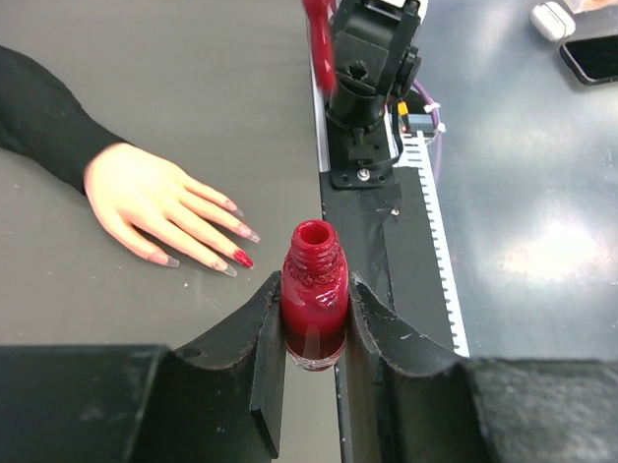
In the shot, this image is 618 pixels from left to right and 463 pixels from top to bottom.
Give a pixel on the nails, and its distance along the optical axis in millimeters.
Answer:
(242,258), 364 millimeters

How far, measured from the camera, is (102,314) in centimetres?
34.0

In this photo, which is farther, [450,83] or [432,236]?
[450,83]

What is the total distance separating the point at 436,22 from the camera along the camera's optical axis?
53.9 centimetres

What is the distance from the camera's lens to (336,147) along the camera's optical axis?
42.5 centimetres

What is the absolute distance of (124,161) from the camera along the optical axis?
1.162 ft

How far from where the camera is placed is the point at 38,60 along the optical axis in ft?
1.436

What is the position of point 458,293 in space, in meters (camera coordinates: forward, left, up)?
(0.383, -0.150, -0.062)

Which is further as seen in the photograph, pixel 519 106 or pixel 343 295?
pixel 519 106

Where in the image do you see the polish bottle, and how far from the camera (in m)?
(314, 310), 0.103 m

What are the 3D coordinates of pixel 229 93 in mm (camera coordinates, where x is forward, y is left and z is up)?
(450, 93, 161)

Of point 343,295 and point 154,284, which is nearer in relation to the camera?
point 343,295

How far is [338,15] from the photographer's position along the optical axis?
31.2 centimetres

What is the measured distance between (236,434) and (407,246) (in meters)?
0.354

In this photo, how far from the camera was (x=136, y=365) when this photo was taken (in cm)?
3.4

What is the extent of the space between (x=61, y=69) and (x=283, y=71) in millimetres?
254

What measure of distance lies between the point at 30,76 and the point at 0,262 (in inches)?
7.08

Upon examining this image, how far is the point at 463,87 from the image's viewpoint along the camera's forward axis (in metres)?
0.495

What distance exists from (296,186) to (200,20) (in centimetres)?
26.8

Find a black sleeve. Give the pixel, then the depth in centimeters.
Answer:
[32, 103], 35.6 centimeters
